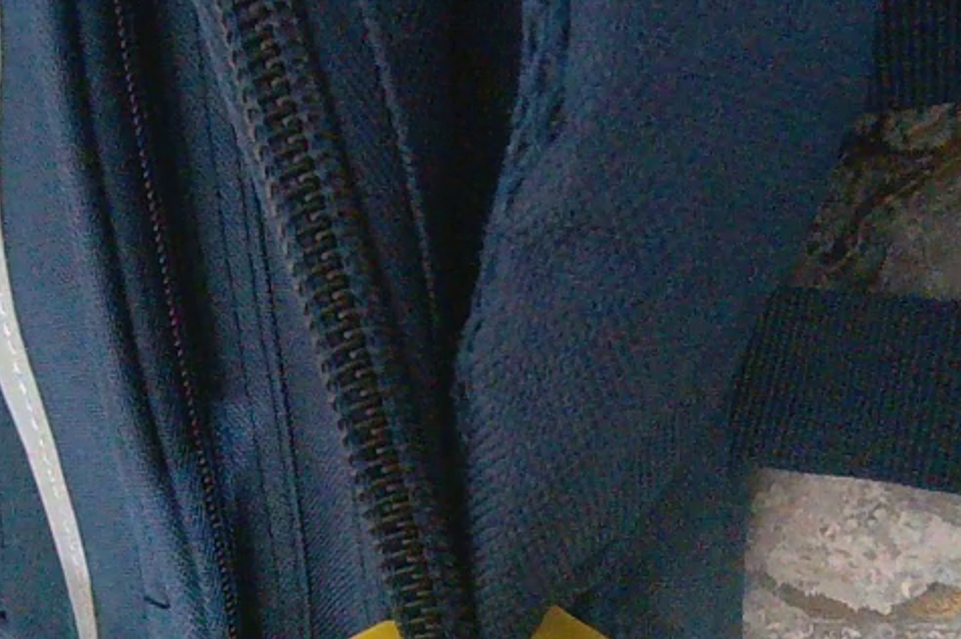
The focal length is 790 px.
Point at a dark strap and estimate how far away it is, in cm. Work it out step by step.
Position in the image: (941, 395)
Opposite edges: (911, 484), (926, 299)
Apparent size = sqrt((926 - 911)^2 + (484 - 299)^2) = 186 px
True size ≈ 2.5 cm
Distance = focal length * true size / apparent size = 790 * 2.5 / 186 = 10.6 cm
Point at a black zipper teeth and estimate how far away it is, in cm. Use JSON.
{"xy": [302, 176], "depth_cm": 7.4}
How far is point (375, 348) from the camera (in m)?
0.07
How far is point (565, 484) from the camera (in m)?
0.08
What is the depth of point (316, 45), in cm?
7.4
